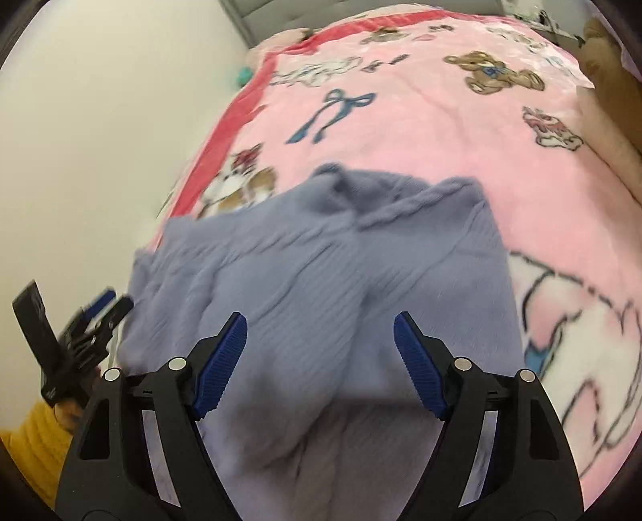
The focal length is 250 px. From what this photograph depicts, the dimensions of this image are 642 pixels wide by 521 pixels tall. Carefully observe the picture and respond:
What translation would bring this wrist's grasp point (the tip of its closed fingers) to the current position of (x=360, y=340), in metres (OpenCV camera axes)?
(0.029, 0.027, 0.042)

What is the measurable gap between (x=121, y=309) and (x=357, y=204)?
0.269m

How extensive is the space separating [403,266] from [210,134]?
0.668 m

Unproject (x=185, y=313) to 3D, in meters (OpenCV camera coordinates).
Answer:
(-0.138, 0.062, 0.222)

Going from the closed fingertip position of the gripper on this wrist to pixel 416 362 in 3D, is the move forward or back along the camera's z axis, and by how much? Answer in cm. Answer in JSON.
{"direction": "back", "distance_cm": 4.7}

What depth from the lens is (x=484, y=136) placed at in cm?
24.0

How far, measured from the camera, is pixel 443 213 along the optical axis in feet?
0.675

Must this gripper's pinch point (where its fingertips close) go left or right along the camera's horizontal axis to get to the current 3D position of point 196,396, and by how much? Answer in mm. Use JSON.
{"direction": "left", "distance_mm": 38}

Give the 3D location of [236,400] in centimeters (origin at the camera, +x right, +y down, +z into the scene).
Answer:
(-6.2, 11.0, 15.2)

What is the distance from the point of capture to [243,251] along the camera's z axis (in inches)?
8.60

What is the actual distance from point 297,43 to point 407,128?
1.034 meters

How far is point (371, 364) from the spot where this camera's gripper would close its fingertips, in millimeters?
63

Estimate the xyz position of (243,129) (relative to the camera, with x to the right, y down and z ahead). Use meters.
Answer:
(-0.187, -0.306, 0.534)

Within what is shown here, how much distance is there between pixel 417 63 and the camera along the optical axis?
0.398 metres

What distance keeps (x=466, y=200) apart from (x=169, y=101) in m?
1.030

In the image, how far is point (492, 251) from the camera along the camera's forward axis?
0.552ft

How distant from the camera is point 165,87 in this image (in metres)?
0.660

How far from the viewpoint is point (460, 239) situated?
0.188 m

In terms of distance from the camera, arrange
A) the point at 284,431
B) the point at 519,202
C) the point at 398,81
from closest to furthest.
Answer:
1. the point at 284,431
2. the point at 519,202
3. the point at 398,81

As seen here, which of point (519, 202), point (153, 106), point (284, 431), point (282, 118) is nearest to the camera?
point (284, 431)

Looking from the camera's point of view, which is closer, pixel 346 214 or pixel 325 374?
pixel 325 374

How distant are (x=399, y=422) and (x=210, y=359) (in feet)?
0.457

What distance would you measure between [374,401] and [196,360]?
0.129 metres

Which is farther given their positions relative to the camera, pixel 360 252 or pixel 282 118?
pixel 282 118

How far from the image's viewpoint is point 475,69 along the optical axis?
1.023 ft

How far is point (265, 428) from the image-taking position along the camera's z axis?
5.61 inches
